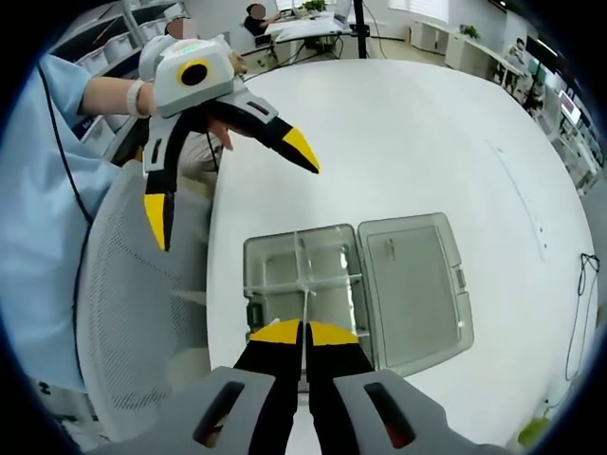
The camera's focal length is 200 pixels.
Question: At what distance from the camera does point [305, 238] appear? Answer in cm. Digits only.
Answer: 21.0

Question: Would you say point [253, 200] or the box at pixel [275, 253] is farther from the camera?
Answer: point [253, 200]

Question: Length of the straight line joining the box at pixel [275, 253] and point [158, 290]? Answer in cm. Digits only.
Answer: 17.4

Question: How far from point [233, 249] is point [253, 200]? Answer in cm. Digits only.
Answer: 7.7

Question: I'm checking: point [321, 73] further than 80 cm from the camera? (Y/N)
Answer: N

Question: Say how much deeper point [233, 249] sits than point [372, 296]. Answer in cm. Digits only.
Answer: 7.6

Question: At what distance from the camera does point [158, 290] appear? Answer in cm. Digits only.
Answer: 21.2

Question: Please determine how far apart point [372, 296] and point [337, 69] are. Answer in cm. Digits only.
Answer: 59.4

